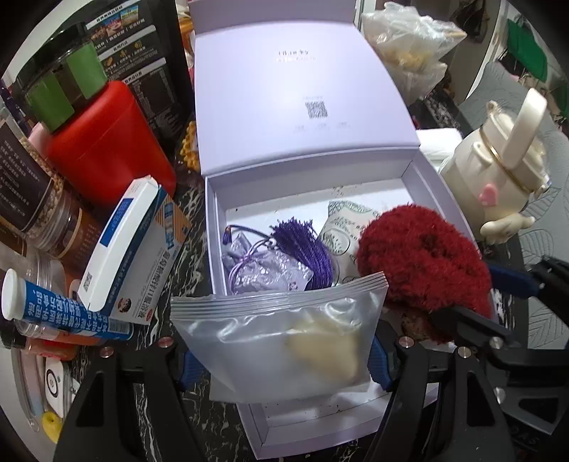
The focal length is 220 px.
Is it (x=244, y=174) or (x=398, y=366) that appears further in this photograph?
(x=244, y=174)

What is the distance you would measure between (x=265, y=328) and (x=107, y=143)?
0.590 ft

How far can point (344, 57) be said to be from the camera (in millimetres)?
179

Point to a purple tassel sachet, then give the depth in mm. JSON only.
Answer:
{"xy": [270, 263], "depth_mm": 156}

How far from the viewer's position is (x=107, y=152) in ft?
0.408

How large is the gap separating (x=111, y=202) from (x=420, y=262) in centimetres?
24.2

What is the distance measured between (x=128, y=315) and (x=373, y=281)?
0.613ft

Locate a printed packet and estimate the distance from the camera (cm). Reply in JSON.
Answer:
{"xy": [343, 227], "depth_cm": 16.2}

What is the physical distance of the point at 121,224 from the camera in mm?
131

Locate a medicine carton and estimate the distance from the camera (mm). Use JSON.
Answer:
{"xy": [132, 245], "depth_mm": 136}

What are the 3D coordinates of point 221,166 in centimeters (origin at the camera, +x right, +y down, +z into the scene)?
(-5.2, -6.2, 17.0)

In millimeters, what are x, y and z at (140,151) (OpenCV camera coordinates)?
(-134, -83, 160)

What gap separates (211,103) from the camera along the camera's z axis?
17.0cm

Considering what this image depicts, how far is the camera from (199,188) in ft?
0.769

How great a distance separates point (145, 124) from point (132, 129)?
0.026 metres

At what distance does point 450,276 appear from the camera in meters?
0.087

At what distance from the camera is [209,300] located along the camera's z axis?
80mm

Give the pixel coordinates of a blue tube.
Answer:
(68, 309)

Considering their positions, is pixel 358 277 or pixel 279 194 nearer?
pixel 358 277

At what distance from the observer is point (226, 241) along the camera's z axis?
0.165 meters

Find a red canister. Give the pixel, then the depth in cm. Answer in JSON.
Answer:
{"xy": [107, 149], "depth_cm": 12.3}

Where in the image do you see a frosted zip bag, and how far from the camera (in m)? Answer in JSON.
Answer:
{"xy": [281, 334], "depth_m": 0.078}

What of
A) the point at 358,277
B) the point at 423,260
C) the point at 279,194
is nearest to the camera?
the point at 423,260
